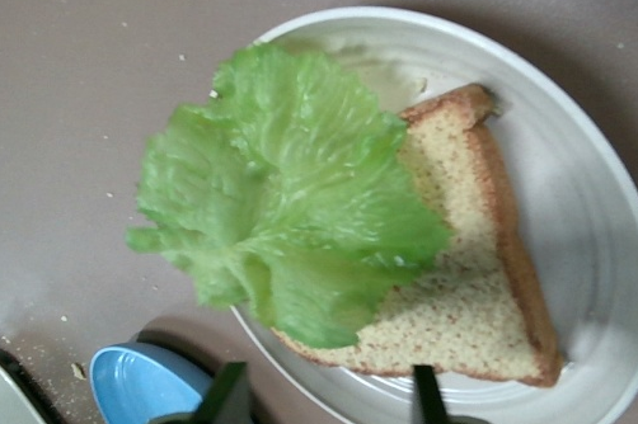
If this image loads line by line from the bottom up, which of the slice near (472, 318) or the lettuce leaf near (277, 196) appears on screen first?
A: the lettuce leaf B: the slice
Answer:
B
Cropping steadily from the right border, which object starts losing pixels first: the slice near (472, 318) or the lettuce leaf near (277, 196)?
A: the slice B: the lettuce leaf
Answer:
A
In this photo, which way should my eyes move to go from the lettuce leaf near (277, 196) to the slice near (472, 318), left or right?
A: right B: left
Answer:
A
